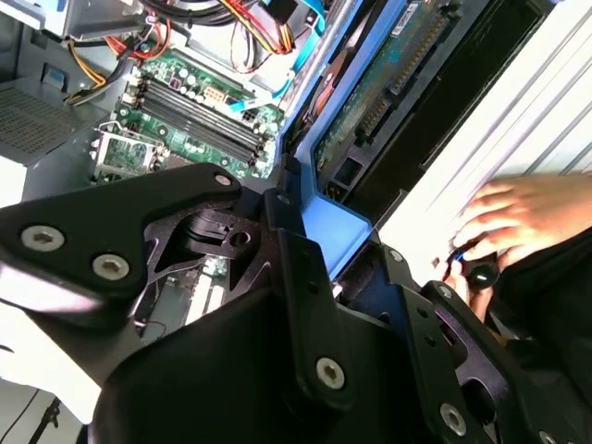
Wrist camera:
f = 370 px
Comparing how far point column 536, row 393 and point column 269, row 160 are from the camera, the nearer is point column 536, row 393.
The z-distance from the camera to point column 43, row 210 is 2.8 inches.
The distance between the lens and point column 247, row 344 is 2.8 inches.
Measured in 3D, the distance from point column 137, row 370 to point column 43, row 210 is 1.5 inches.
